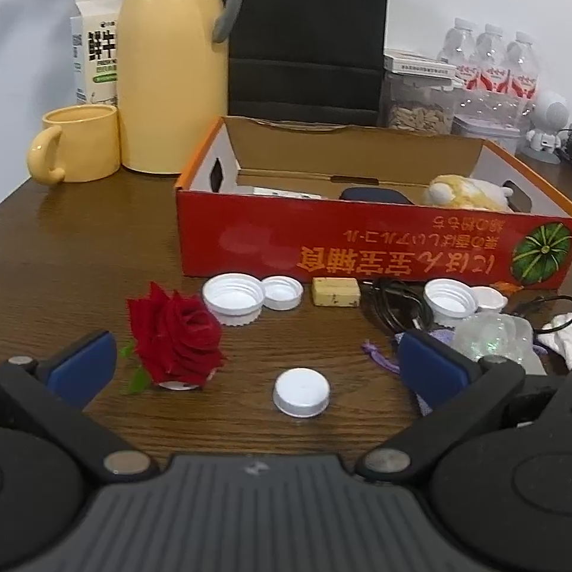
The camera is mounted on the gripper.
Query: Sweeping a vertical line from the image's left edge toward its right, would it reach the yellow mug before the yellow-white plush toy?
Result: Yes.
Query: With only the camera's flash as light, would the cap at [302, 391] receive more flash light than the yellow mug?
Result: Yes.
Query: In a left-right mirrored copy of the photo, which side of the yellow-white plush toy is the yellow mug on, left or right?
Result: Right.
